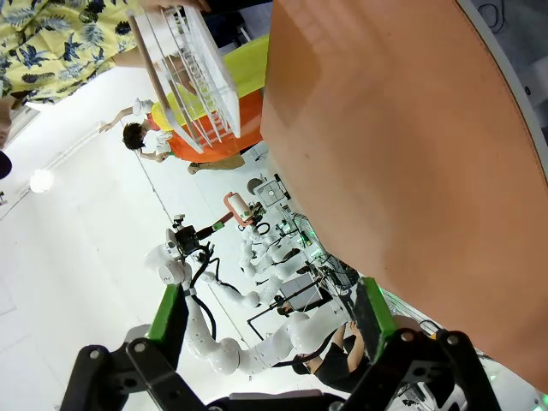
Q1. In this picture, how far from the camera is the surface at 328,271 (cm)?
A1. approximately 242.0 cm

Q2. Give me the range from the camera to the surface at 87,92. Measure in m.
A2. approximately 2.994 m

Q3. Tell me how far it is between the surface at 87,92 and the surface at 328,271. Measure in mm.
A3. approximately 3285 mm

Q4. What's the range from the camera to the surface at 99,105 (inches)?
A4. approximately 130.6 in

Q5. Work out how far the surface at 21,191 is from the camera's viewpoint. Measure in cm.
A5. approximately 342.5 cm

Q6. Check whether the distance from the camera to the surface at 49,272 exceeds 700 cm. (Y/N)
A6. N

